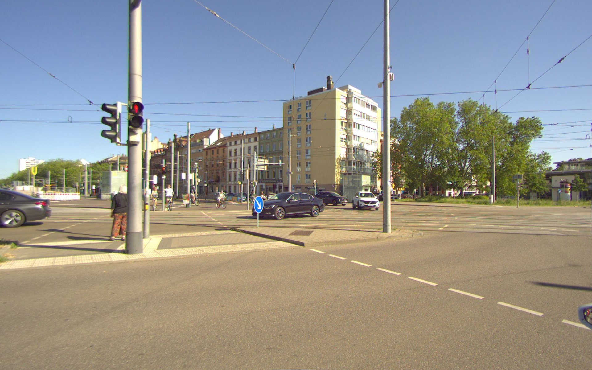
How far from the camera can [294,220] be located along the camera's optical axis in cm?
1454

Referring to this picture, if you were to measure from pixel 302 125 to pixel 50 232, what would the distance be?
62.5 meters

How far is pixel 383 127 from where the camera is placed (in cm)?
1004

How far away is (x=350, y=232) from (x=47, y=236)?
9.28 metres

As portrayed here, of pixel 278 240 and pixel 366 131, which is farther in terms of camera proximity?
pixel 366 131

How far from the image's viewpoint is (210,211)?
19.2m

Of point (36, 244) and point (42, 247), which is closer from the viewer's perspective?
point (42, 247)

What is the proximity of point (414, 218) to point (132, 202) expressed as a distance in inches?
541

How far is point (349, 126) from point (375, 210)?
46167mm

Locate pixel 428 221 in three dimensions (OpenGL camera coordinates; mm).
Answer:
(6039, -1548, -14131)

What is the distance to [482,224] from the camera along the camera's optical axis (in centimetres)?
1320

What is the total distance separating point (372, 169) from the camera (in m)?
62.9

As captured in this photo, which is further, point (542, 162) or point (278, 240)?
point (542, 162)

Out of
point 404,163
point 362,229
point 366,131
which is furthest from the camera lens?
point 366,131

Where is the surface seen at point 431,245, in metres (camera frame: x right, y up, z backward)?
(3.66, -1.53, -8.32)

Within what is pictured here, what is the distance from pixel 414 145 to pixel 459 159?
9.61 meters

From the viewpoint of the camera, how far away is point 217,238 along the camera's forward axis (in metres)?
8.82

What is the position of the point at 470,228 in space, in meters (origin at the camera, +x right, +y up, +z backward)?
(6.65, -1.54, -11.70)

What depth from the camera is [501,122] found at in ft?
217

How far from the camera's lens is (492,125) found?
215 feet

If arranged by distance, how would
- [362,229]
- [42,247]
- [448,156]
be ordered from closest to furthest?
[42,247], [362,229], [448,156]

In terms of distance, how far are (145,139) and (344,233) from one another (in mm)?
6576

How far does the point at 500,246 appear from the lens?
837 cm
